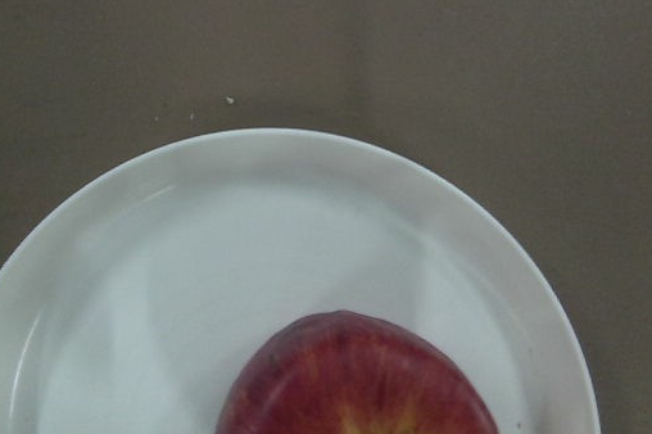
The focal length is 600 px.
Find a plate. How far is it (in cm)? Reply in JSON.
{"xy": [140, 286], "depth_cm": 18.2}
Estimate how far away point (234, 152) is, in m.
0.176
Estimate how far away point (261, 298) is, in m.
0.181
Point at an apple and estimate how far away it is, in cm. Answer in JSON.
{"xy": [357, 402], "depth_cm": 13.0}
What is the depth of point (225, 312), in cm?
18.1
